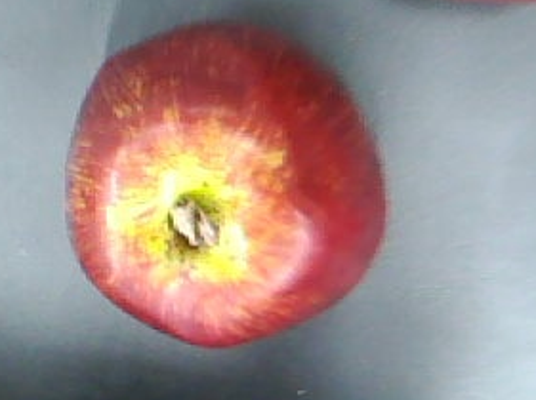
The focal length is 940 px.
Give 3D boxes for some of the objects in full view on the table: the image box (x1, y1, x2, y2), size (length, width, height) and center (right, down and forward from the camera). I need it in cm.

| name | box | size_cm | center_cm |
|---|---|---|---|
| red apple | [69, 23, 385, 347] | [6.2, 6.1, 7.7] | [-0.7, -1.0, 21.6] |

